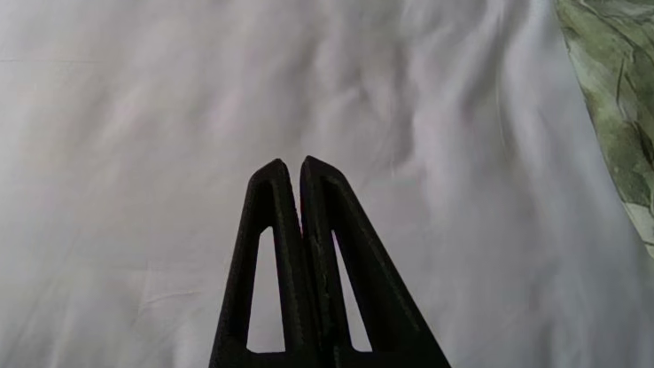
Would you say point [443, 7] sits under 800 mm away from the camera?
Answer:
yes
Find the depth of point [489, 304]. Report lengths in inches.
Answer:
12.4 in
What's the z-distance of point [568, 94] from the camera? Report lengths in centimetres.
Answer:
40.8 cm
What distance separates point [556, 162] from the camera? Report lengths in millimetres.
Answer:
370 mm
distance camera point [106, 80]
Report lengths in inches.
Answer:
14.0 in
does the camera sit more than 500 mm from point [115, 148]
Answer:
no
